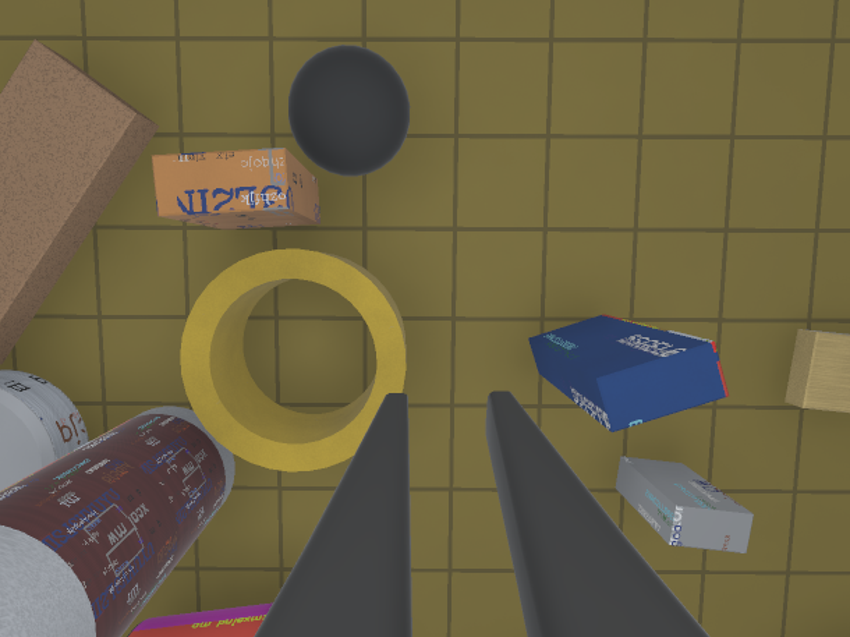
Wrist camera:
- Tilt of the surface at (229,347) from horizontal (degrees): 90
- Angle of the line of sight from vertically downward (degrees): 6
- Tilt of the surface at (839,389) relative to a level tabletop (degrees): 0
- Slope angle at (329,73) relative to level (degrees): 22
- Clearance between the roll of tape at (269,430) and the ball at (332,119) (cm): 4
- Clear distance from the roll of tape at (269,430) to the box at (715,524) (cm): 13
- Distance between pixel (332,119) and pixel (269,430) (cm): 15
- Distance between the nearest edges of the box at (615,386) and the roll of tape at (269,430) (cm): 7
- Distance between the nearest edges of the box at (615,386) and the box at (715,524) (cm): 6
